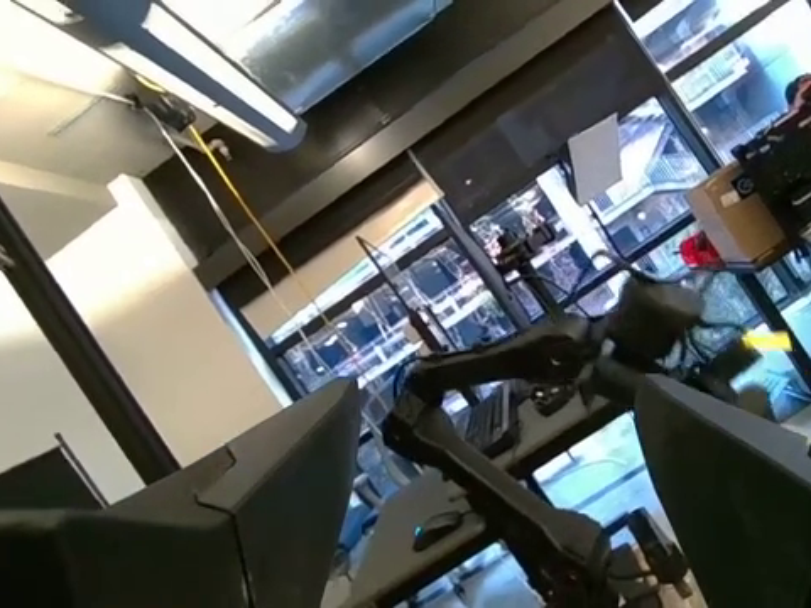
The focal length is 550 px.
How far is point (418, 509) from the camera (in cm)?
140.0
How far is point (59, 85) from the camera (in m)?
2.689
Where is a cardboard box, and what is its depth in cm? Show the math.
Position in the image: (744, 233)
Edge pixels: (708, 178), (760, 257)
Span in the image = √((760 - 708)² + (257 - 178)²) = 95 px
Actual span ≈ 37.2 cm
Distance = focal length · actual span / span in the image = 550 · 37.2 / 95 = 215.4 cm
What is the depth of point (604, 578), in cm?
63.6
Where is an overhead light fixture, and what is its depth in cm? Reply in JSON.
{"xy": [129, 27], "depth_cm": 140.2}
